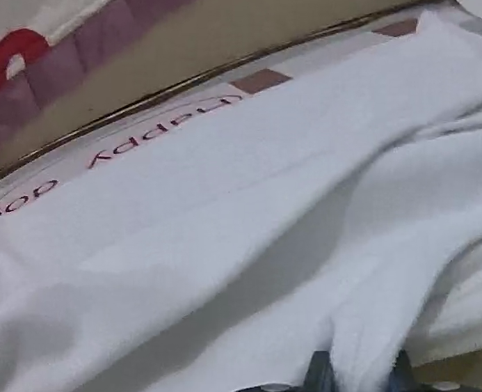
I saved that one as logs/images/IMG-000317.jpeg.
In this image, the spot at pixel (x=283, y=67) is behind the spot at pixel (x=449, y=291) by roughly 35.8 centimetres.
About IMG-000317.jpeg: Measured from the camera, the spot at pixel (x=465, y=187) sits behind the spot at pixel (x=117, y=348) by 7.0 centimetres.
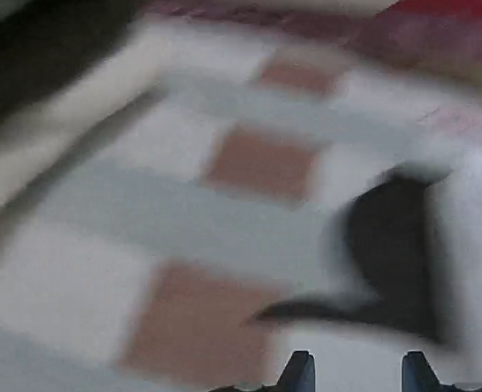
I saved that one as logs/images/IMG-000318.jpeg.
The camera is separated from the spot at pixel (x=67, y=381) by 21.5 centimetres.
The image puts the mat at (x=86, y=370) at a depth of 22.0 centimetres.
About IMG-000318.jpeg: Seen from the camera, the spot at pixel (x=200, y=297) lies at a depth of 25.8 centimetres.
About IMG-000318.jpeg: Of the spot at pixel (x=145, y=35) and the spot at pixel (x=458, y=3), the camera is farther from the spot at pixel (x=458, y=3).
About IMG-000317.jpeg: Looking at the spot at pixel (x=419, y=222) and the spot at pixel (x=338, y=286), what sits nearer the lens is the spot at pixel (x=338, y=286).
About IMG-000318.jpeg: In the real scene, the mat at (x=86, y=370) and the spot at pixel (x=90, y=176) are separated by 13.6 centimetres, point to point.
